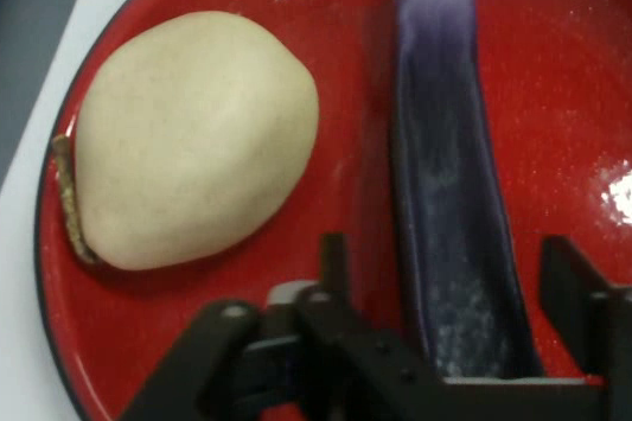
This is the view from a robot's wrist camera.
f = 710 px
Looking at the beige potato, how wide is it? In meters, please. 0.086
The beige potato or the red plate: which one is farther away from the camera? red plate
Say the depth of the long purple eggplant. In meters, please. 0.223
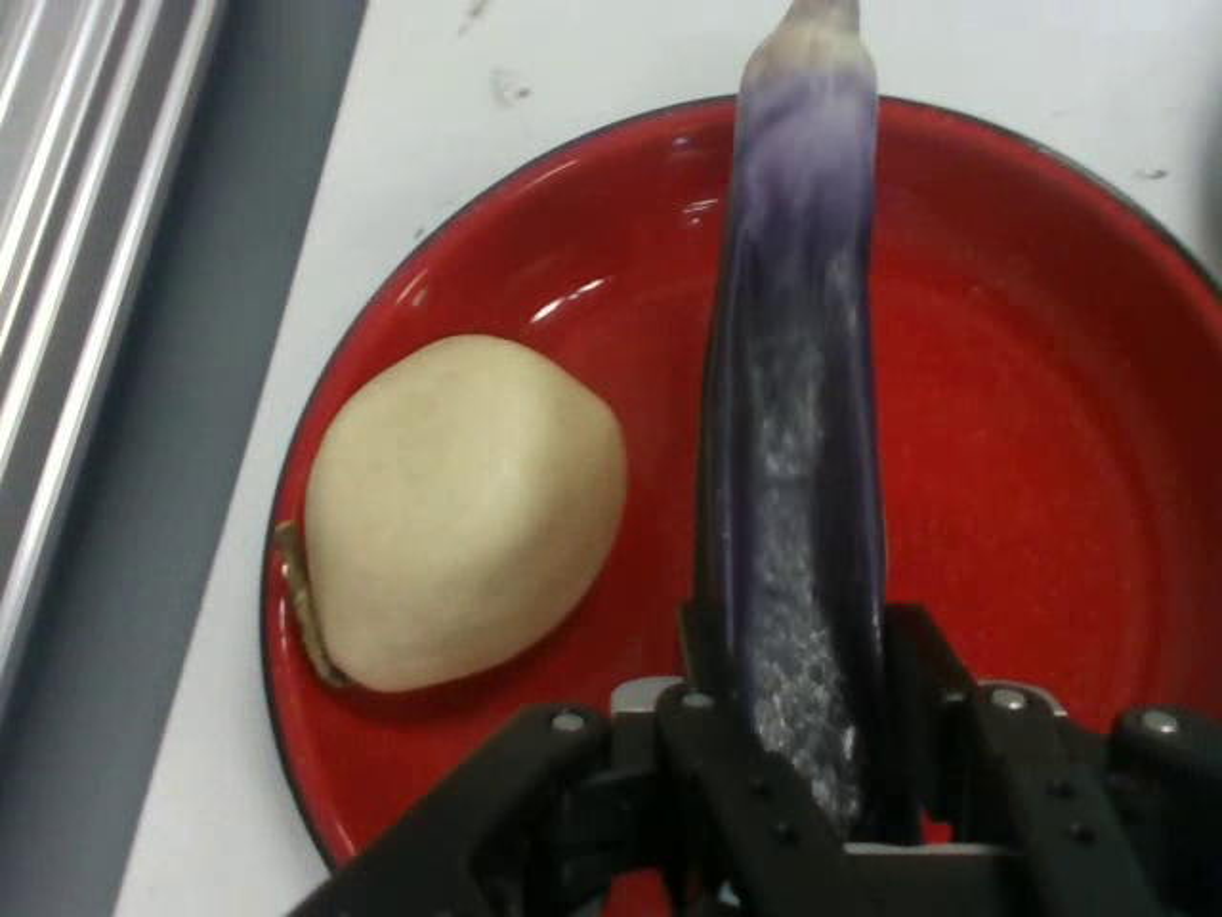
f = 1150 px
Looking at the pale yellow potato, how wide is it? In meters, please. 0.073
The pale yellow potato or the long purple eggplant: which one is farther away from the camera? pale yellow potato
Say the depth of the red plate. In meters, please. 0.286
